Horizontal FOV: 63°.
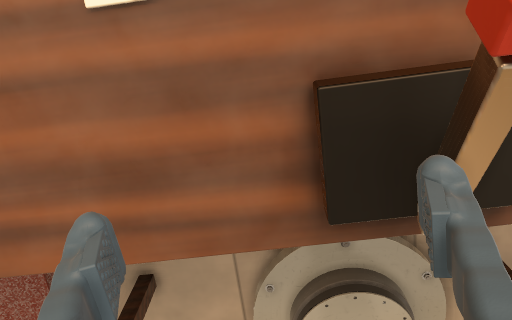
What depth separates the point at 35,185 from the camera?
0.290 m

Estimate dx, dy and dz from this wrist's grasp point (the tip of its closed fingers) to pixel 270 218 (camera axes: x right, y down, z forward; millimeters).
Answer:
(7, 17, 119)

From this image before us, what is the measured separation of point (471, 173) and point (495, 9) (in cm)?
9.5

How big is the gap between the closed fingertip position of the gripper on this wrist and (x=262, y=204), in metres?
0.116

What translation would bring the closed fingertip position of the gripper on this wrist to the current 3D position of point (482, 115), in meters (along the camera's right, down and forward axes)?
(0.088, -0.042, -0.009)

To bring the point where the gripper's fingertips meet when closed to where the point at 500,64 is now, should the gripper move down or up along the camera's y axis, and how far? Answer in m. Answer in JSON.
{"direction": "up", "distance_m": 0.058}

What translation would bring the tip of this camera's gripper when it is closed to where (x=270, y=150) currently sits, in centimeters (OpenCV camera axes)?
(0.6, -3.0, 10.2)

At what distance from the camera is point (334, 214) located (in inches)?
10.32

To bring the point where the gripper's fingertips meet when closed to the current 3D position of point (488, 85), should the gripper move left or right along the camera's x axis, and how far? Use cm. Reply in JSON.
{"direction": "right", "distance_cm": 8.4}

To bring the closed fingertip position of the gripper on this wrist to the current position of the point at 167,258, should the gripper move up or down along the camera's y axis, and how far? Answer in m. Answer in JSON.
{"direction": "down", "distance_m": 0.049}

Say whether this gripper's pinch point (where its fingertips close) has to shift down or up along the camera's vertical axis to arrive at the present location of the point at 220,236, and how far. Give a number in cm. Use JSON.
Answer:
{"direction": "down", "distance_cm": 3.1}

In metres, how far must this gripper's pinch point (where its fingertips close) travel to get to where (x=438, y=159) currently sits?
0.072

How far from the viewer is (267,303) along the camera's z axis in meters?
1.159

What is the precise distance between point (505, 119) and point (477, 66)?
26 millimetres

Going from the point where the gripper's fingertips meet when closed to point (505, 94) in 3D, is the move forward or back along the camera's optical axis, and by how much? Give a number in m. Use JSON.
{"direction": "back", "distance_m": 0.018}

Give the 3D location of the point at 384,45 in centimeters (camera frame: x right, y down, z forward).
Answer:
(7.8, -7.0, 25.3)

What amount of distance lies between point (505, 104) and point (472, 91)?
0.52 inches

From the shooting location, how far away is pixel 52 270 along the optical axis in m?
0.313

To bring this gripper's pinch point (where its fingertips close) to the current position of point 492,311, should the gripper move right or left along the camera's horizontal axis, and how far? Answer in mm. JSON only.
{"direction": "right", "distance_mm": 49}

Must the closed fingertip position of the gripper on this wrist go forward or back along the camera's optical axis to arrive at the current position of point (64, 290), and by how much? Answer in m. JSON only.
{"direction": "back", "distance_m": 0.044}
